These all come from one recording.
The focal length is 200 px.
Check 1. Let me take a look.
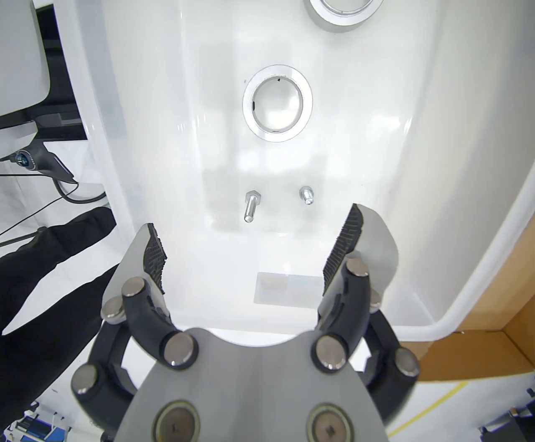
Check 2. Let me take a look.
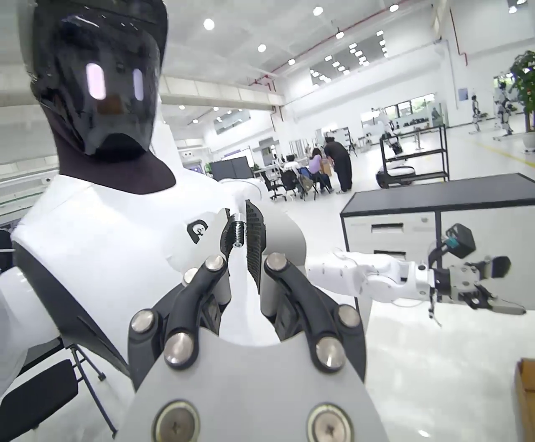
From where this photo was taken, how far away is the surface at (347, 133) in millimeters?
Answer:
About 5545 millimetres
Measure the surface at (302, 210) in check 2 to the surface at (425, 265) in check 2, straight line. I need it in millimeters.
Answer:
About 3845 millimetres
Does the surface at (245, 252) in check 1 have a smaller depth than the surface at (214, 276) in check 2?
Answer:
No
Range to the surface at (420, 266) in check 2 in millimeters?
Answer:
About 393 millimetres
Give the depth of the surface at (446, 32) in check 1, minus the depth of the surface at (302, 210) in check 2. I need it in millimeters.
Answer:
-4060 millimetres
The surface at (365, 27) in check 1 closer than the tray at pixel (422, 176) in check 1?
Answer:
Yes
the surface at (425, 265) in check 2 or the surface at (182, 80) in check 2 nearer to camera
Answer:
The surface at (425, 265) in check 2
